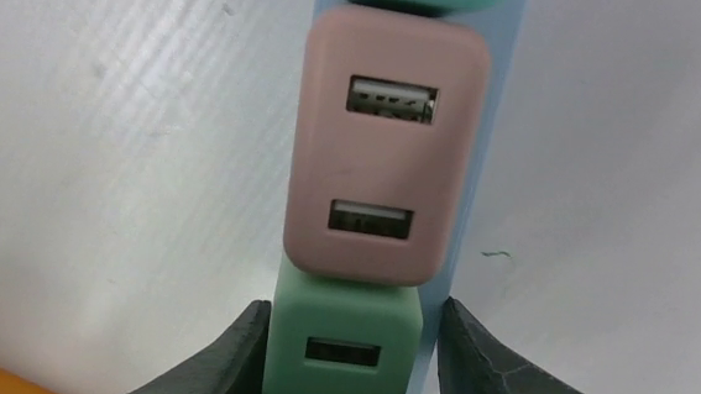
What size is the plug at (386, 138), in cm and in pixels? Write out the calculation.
Actual size ≈ 4.1 cm
Opposite edges: (366, 280), (404, 15)
Size in the image = √((404 - 366)² + (280 - 15)²) = 268 px
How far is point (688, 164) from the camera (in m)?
0.15
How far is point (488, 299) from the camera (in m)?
0.17
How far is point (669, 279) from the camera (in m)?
0.17
